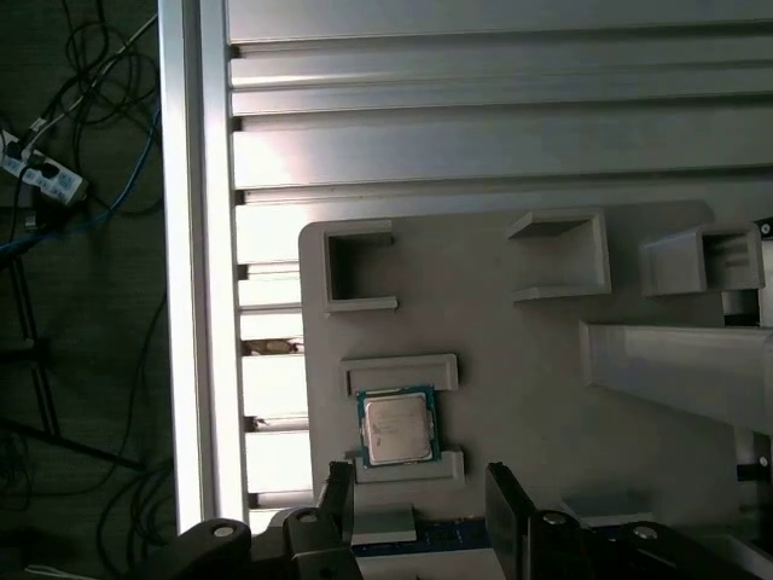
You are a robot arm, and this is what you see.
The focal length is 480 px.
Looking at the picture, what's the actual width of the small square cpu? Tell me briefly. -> The small square cpu has a width of 3.7 cm.
